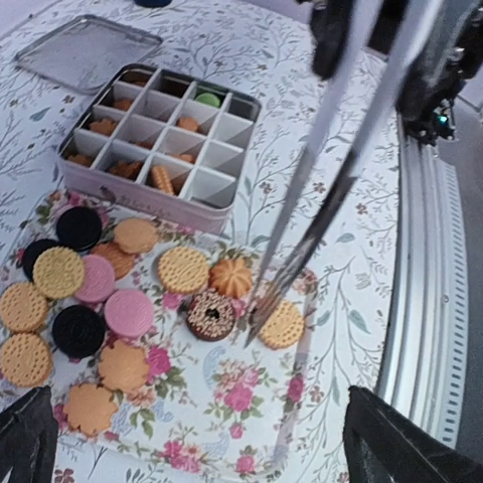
the orange-tan biscuit at (91, 408) separation from fingertips ... 19 cm.
jaw tip to the tray at (206, 183) distance ... 27 cm.
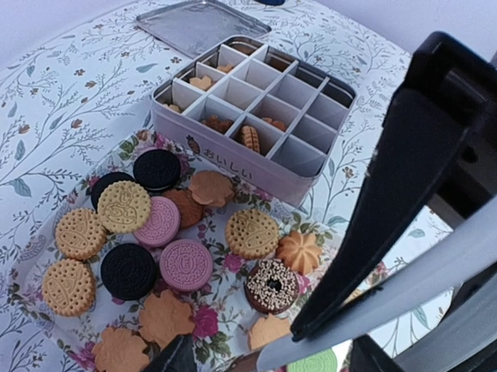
the box at (271, 85) separation from fingertips ... 28 cm.
jaw tip to the tan flower-shaped cookie at (166, 316) distance ... 13 cm.
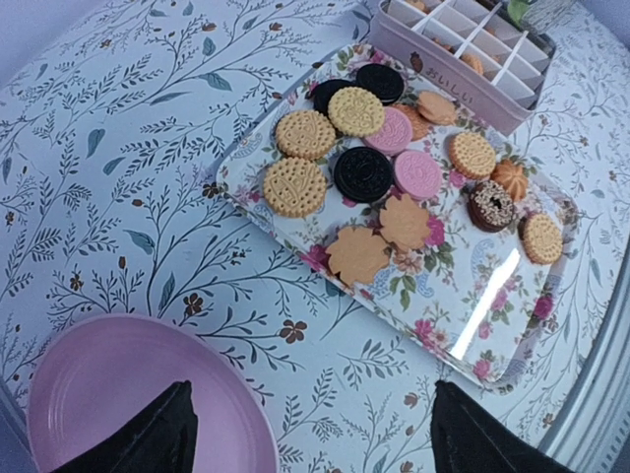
the floral tray at (467, 296) separation from fingertips ... 20 cm.
jaw tip to the tan flower-shaped cookie at (357, 253) distance ... 15 cm.
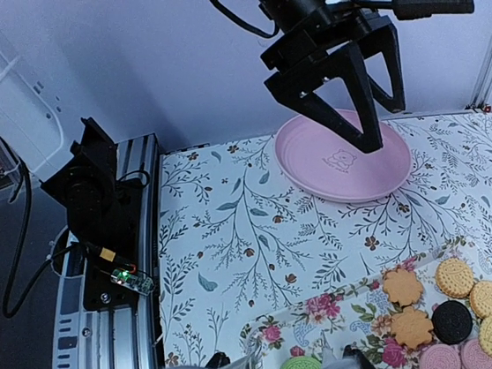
the tan flower-shaped cookie at (402, 287) separation from fingertips ... 23 cm.
jaw tip to the floral tray at (354, 313) distance ... 21 cm.
